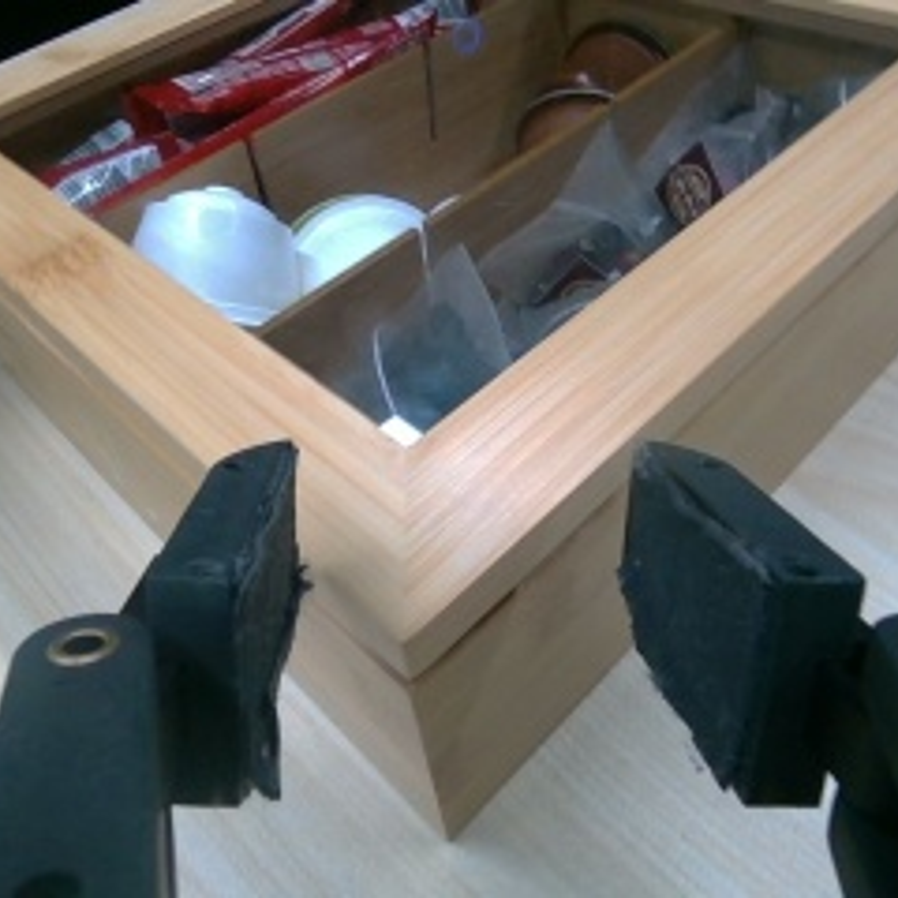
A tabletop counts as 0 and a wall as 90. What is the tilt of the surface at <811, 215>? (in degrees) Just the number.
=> 0
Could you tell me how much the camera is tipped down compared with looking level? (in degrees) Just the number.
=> 49
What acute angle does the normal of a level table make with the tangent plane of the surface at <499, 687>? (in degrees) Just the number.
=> 0
